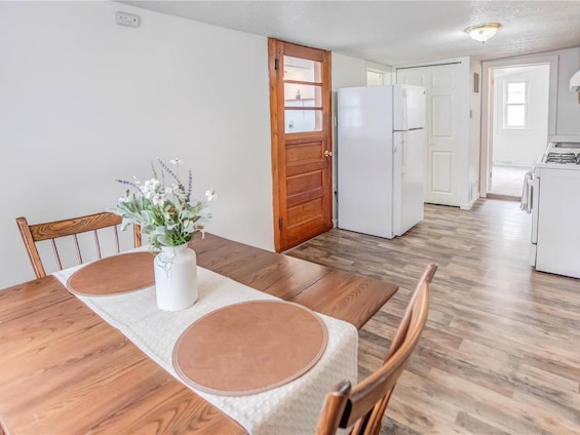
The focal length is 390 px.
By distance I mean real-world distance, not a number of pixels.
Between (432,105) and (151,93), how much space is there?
4.14 metres

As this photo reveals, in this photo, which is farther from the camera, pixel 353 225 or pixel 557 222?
pixel 353 225

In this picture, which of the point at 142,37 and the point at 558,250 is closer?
the point at 142,37

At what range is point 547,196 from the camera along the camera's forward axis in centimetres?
306

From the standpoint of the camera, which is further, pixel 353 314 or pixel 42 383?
pixel 353 314

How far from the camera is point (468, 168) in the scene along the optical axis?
530 cm

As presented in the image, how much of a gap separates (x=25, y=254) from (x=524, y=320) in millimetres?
3031

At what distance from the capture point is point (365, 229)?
4471 millimetres

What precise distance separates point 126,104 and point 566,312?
127 inches

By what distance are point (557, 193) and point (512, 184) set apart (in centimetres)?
440

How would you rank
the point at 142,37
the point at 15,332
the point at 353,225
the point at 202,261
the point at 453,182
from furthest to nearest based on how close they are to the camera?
1. the point at 453,182
2. the point at 353,225
3. the point at 142,37
4. the point at 202,261
5. the point at 15,332

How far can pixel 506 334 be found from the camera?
7.70 ft

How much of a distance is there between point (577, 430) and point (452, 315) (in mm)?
1031

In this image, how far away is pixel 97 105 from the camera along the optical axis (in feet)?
7.77

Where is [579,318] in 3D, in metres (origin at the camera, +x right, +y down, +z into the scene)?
(1.91, 0.67, 2.49)

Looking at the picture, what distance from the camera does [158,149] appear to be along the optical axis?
108 inches

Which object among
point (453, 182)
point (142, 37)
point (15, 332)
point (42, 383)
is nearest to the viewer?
point (42, 383)

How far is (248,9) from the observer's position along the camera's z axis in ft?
8.58

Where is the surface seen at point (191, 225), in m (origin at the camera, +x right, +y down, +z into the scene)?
(-0.31, 0.02, 1.23)

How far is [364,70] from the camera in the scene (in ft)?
16.2

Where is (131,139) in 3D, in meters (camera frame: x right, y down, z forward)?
(-1.03, -0.51, 2.57)

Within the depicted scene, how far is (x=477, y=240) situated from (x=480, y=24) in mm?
2118

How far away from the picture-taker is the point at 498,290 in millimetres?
2934
